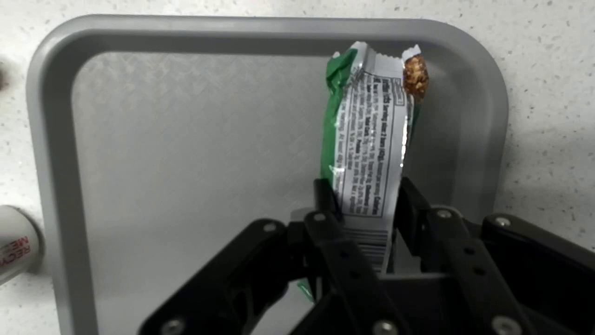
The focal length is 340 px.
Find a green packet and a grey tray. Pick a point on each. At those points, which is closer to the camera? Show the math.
Green packet: pixel (377, 82), depth: about 14.7 cm
Grey tray: pixel (176, 101), depth: about 23.1 cm
Depths: 14.7 < 23.1
Answer: green packet
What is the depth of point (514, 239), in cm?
11.3
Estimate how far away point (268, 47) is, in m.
0.211
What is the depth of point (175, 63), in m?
0.225
